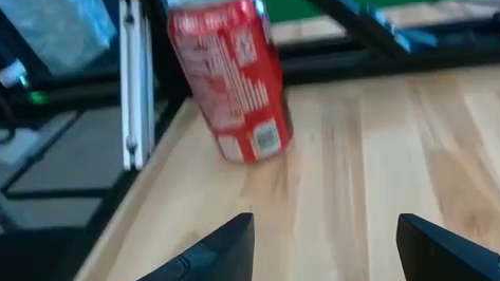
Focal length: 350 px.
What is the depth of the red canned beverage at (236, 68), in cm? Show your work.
True span ~ 6.3 cm
Edges: (187, 82), (278, 58)
Span in pixels = sqrt((278 - 187)**2 + (82 - 58)**2) = 94 px
Distance from the camera = focal length * true span / span in pixels = 350 * 6.3 / 94 = 23.5 cm
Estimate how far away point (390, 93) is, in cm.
31.7
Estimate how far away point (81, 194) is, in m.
0.29
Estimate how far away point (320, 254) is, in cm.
20.3
